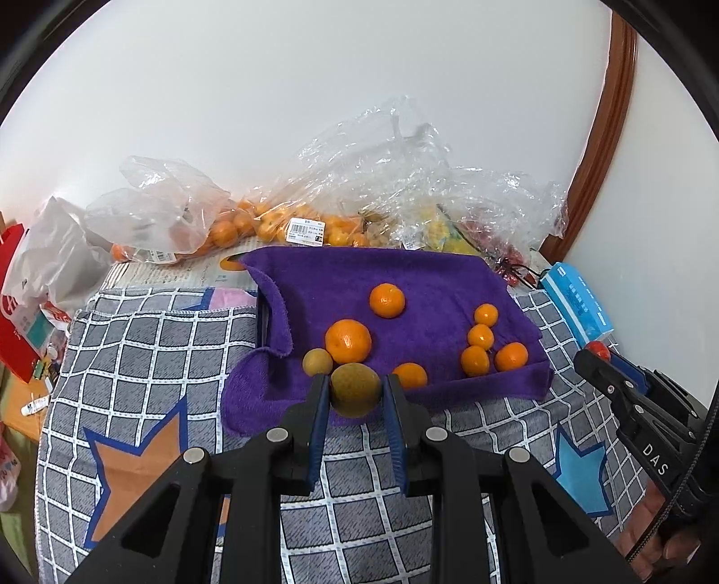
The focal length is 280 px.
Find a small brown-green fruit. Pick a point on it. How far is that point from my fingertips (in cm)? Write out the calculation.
Where the fingertips would meet: at (354, 384), depth ≈ 13.1 cm
Small brown-green fruit: at (316, 361), depth ≈ 24.3 cm
Ahead = object depth - fingertip depth = 24.3 - 13.1 = 11.2 cm
Right of the fingertips ≈ -3.4 cm
Down from the fingertips ≈ 0.9 cm
Distance = sqrt(ahead^2 + right^2 + down^2) = sqrt(11.2^2 + (-3.4)^2 + 0.9^2) = 11.7 cm
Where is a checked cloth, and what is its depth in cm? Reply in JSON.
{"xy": [148, 355], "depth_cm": 22.8}
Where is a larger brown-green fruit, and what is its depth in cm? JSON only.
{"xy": [355, 388], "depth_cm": 11.4}
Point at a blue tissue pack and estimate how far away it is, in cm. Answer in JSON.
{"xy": [577, 301], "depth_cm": 35.4}
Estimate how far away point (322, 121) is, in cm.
34.7
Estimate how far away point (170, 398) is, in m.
0.208
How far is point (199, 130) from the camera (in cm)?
30.7
